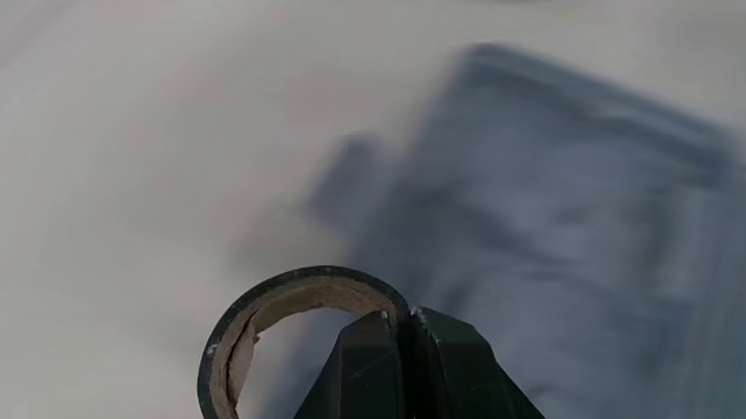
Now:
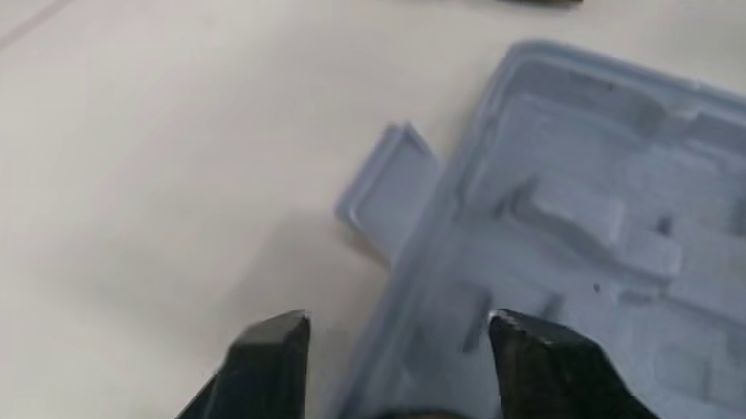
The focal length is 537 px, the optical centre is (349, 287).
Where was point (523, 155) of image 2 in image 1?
[465, 150]
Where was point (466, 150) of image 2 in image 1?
[413, 147]
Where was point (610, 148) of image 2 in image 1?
[543, 145]
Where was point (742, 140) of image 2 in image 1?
[658, 143]
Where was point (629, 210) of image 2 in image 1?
[548, 202]
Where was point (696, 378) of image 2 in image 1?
[569, 346]
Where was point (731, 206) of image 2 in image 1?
[635, 202]
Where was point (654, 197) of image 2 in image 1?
[571, 192]
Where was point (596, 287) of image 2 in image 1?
[505, 270]
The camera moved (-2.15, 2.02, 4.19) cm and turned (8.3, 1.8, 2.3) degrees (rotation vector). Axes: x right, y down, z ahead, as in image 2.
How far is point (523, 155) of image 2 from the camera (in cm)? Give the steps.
Same point in image 1: (465, 150)
Lens distortion: small
Corrected for the turn = (465, 150) rotated by (-8.3, -1.8, -2.3) degrees = (441, 227)
Shift in x = 441 - 523 = -82 px
Pixels from centre = 441 - 349 = 92 px
Depth = (focal length * move right - pixels from centre * move ahead) / shift = (537 * (-2.15) - 92 * 4.19) / (-82) = (-1154.55 - 385.48) / (-82) = -1540.03 / (-82) = 18.8 cm
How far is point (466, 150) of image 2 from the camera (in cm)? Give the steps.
Same point in image 1: (413, 147)
Lens distortion: small
Corrected for the turn = (413, 147) rotated by (-8.3, -1.8, -2.3) degrees = (390, 226)
Shift in x = 390 - 466 = -76 px
Pixels from centre = 390 - 349 = 41 px
Depth = (focal length * move right - pixels from centre * move ahead) / shift = (537 * (-2.15) - 41 * 4.19) / (-76) = (-1154.55 - 171.79) / (-76) = -1326.34 / (-76) = 17.5 cm
